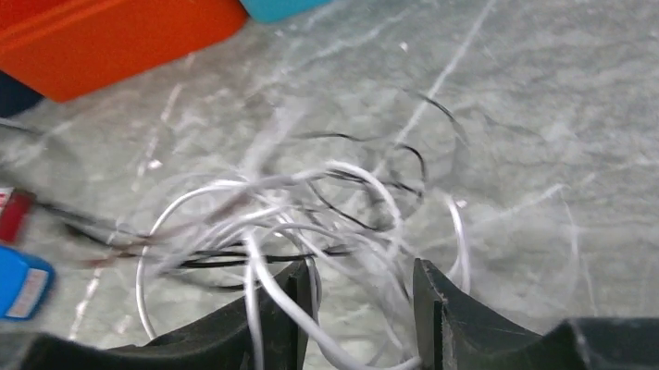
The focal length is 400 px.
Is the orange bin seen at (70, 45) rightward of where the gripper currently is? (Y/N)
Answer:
N
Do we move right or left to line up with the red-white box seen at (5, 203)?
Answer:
Left
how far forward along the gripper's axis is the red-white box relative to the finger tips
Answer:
Roughly 3.9 inches
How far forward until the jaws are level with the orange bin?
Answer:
Roughly 7.2 inches
